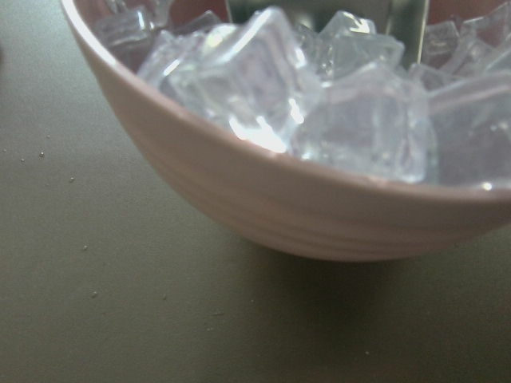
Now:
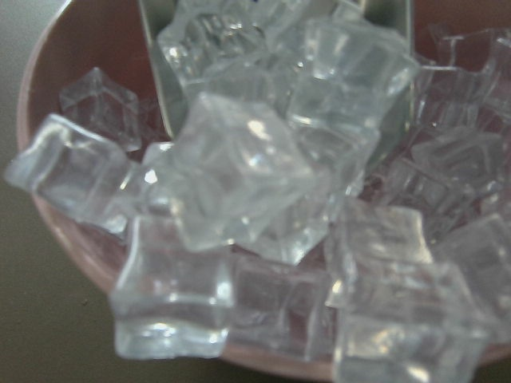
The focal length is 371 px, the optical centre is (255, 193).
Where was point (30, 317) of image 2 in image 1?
[43, 304]
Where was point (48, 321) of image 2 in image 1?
[60, 307]
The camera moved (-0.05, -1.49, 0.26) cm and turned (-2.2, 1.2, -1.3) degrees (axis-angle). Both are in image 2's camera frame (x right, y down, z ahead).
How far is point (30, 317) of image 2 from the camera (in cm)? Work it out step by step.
Match in image 1: (43, 304)
Lens distortion: small
Without the rotation = (43, 304) rotated by (2.2, -1.2, 1.3) degrees = (33, 285)
Parallax in y = 285 − 317 = -32 px
Pixels from centre = 285 − 193 = 92 px
Depth = (focal length × move down − pixels from centre × move ahead) ÷ parallax = (371 × (-1.49) − 92 × 0.26) ÷ (-32) = (-552.79 − 23.92) ÷ (-32) = -576.71 ÷ (-32) = 18.0 cm
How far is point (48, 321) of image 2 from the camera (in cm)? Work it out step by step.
Match in image 1: (60, 307)
Lens distortion: small
Without the rotation = (60, 307) rotated by (2.2, -1.2, 1.3) degrees = (50, 288)
Parallax in y = 288 − 321 = -33 px
Pixels from centre = 288 − 193 = 95 px
Depth = (focal length × move down − pixels from centre × move ahead) ÷ parallax = (371 × (-1.49) − 95 × 0.26) ÷ (-33) = (-552.79 − 24.7) ÷ (-33) = -577.49 ÷ (-33) = 17.5 cm
